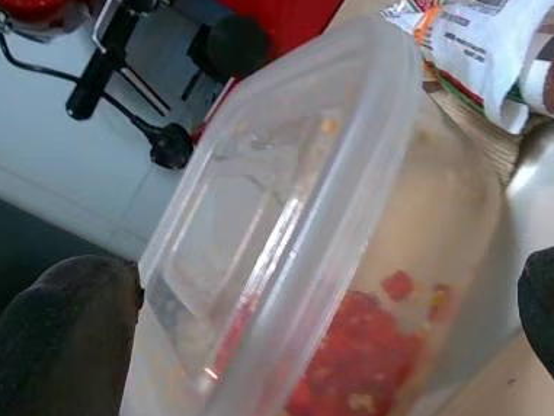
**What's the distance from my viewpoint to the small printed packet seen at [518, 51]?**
14.0 cm

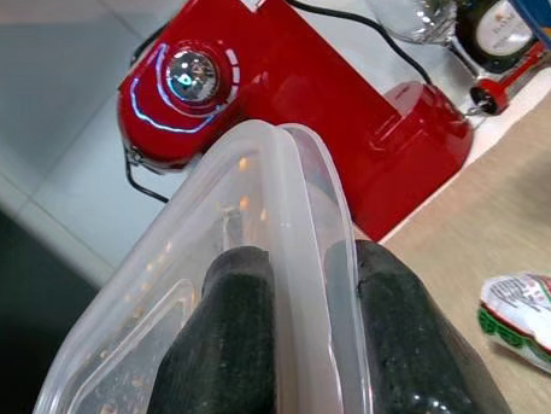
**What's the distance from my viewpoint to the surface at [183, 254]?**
16.9 cm

